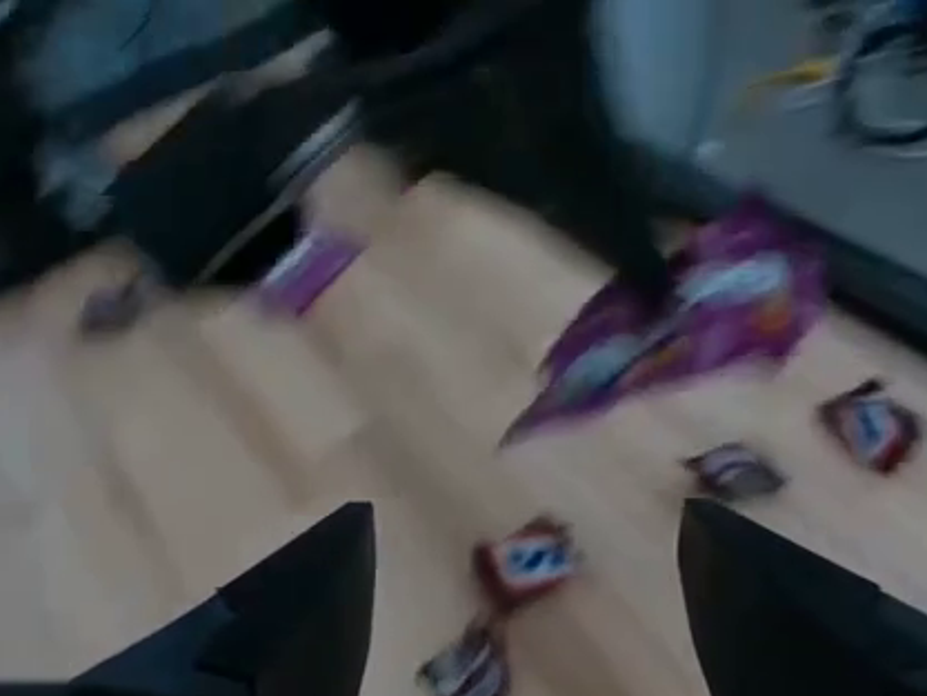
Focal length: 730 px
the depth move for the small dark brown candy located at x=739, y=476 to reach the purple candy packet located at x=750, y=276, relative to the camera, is closer
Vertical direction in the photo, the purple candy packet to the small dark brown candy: down.
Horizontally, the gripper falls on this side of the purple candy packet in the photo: left
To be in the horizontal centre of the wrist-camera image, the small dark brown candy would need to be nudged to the left.
